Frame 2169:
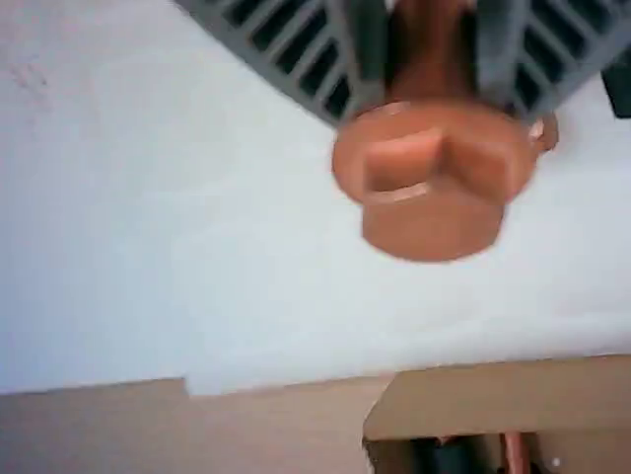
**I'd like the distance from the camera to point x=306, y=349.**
Approx. 27 cm.

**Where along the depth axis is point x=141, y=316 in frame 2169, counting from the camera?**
Approx. 26 cm.

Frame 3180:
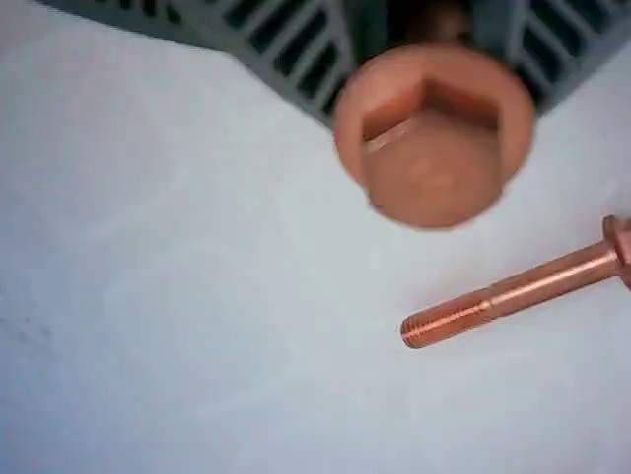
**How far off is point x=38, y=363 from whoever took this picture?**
Approx. 20 cm.

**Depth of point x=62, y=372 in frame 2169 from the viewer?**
Approx. 24 cm.

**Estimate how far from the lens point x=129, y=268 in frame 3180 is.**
Approx. 22 cm.

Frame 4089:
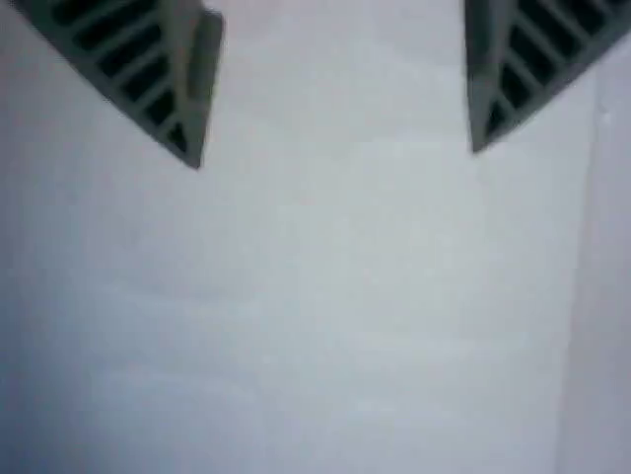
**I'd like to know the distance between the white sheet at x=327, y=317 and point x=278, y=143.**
Approx. 10 cm.

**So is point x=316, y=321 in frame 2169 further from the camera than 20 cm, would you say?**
Yep.

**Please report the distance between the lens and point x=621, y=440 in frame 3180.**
Approx. 25 cm.

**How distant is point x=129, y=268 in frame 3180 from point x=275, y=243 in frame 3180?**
Approx. 8 cm.

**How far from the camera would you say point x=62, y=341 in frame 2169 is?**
Approx. 24 cm.

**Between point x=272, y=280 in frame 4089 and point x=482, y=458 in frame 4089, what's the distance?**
Approx. 15 cm.

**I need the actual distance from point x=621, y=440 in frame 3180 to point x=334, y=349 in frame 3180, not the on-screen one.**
Approx. 17 cm.

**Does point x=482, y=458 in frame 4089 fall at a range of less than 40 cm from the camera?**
Yep.

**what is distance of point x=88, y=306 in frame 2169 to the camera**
Approx. 25 cm.

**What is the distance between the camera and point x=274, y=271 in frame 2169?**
Approx. 27 cm.

